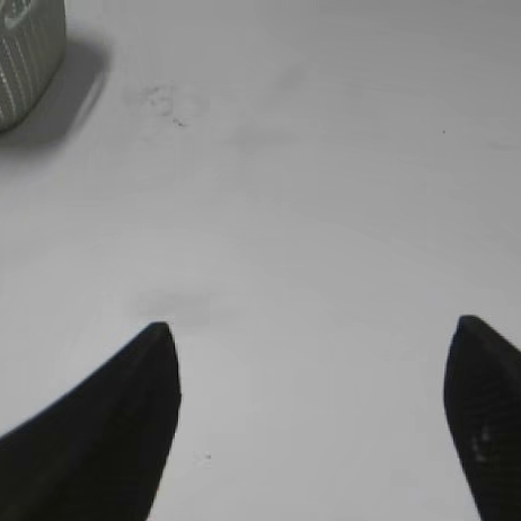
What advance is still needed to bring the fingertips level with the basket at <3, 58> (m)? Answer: About 0.28 m
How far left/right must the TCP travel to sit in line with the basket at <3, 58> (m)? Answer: Left 0.19 m
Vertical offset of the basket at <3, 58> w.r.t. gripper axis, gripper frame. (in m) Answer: Up 0.04 m
